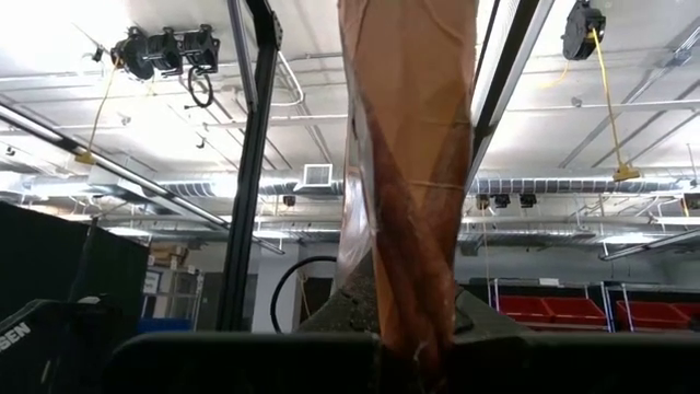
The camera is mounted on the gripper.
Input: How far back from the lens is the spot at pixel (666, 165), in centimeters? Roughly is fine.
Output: about 360 cm
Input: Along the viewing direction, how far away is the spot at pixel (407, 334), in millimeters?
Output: about 61 mm
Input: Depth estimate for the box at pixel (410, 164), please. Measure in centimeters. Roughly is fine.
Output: about 6 cm
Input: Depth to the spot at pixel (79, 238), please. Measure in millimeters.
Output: about 2283 mm
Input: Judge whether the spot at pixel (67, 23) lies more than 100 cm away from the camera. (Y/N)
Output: Y
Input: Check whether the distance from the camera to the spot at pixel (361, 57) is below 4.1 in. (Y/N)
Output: Y
